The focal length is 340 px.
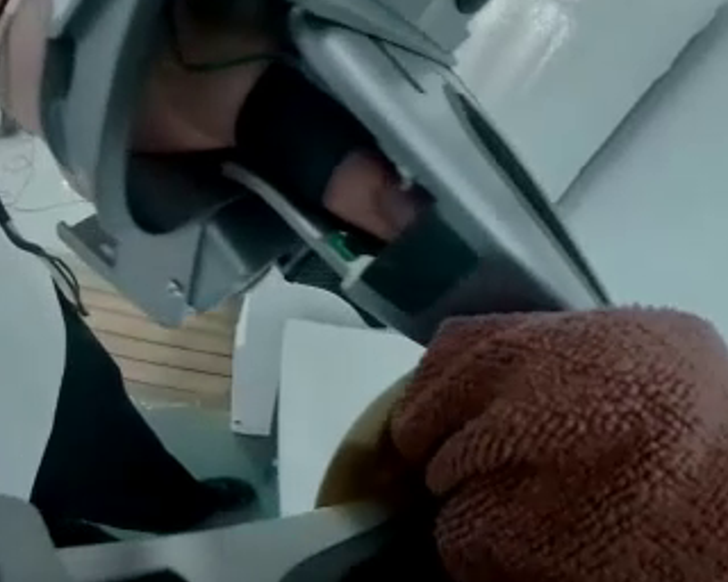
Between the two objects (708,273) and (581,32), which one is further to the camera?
(581,32)

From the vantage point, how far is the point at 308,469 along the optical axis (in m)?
0.456

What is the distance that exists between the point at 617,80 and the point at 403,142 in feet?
1.894

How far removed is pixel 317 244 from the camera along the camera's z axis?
9.1cm

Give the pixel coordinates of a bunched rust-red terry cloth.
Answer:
(613,453)

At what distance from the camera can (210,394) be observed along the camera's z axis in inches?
54.61

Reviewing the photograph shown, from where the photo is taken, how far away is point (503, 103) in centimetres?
46.1

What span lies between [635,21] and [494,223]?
576 mm

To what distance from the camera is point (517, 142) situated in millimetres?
497

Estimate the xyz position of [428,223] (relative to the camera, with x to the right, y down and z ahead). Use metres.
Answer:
(0.013, -0.014, 0.073)

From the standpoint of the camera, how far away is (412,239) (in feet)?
0.249

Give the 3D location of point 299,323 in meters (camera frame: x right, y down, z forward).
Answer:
(-0.105, 0.052, 0.582)

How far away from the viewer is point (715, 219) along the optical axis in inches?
12.05

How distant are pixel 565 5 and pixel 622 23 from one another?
95 millimetres

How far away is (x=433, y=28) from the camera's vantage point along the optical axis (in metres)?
0.104

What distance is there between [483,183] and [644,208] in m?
0.552

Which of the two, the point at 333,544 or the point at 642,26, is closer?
the point at 333,544

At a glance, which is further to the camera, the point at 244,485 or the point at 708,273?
the point at 244,485
